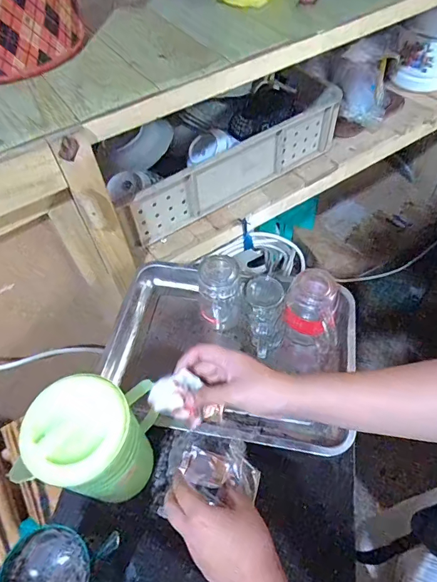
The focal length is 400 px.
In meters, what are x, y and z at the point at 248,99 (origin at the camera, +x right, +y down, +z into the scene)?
(0.072, -0.462, 0.965)

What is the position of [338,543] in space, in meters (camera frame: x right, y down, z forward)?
(0.154, 0.324, 0.512)

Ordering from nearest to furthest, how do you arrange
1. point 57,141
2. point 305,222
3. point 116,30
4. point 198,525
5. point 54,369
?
point 198,525, point 57,141, point 116,30, point 54,369, point 305,222

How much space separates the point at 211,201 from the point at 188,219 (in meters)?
0.066

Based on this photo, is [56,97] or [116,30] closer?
[56,97]

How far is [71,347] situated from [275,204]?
554mm

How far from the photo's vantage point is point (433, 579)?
1.150 ft

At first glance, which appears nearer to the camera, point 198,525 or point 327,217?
point 198,525

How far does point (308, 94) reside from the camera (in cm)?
97.8

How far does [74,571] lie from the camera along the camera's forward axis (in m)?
0.419

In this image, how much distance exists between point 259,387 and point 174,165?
72.3cm

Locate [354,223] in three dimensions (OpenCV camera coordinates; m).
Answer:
(0.518, -0.258, 1.519)

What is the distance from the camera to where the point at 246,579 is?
349mm

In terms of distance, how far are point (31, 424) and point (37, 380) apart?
0.539 metres

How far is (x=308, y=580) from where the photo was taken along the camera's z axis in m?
0.489

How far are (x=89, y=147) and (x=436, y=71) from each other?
100.9cm

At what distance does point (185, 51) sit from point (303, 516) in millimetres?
711

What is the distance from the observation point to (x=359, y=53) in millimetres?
1004

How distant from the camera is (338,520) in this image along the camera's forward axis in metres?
0.526

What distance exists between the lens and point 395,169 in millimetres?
1561

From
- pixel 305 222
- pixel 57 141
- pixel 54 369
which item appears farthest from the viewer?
pixel 305 222

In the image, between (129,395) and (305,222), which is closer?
(129,395)

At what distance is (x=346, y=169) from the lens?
1006mm
